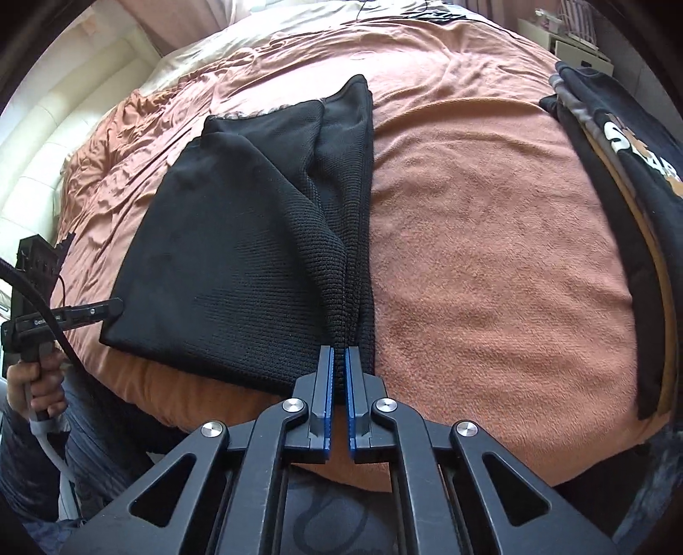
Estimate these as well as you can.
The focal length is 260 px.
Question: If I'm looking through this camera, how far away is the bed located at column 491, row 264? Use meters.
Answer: 0.168 meters

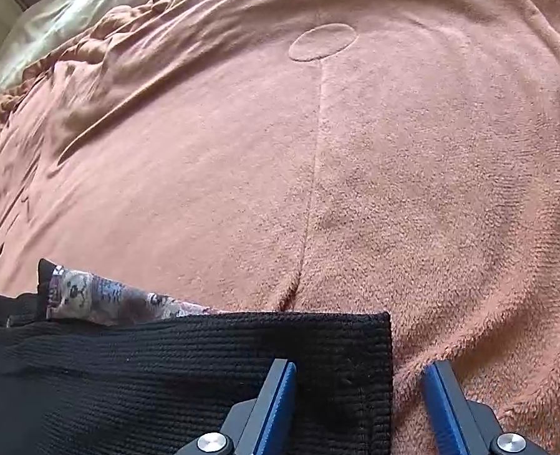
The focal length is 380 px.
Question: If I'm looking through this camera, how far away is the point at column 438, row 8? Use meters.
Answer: 0.233 meters

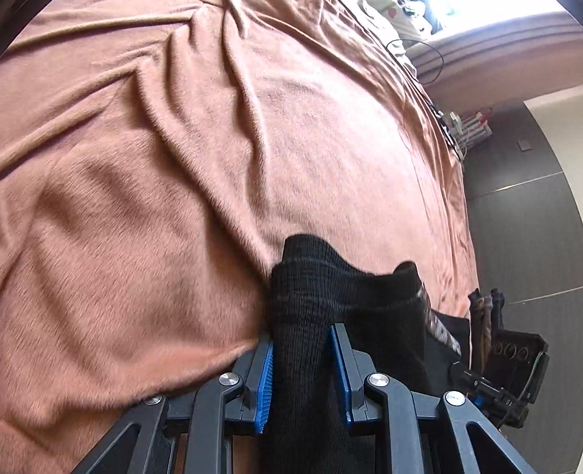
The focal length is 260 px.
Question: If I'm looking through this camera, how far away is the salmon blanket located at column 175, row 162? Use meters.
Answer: 0.105 meters

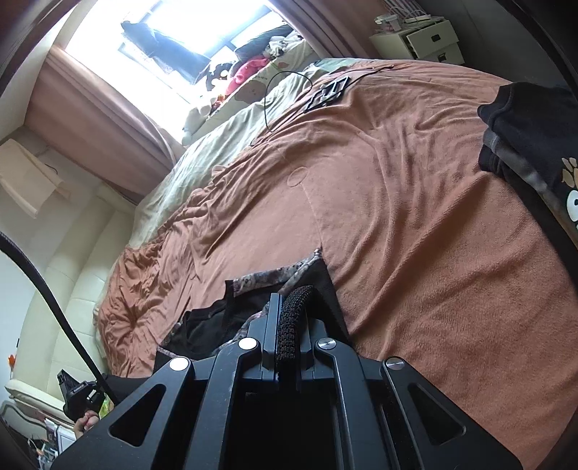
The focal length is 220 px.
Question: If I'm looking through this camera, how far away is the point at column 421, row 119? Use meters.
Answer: 0.274 meters

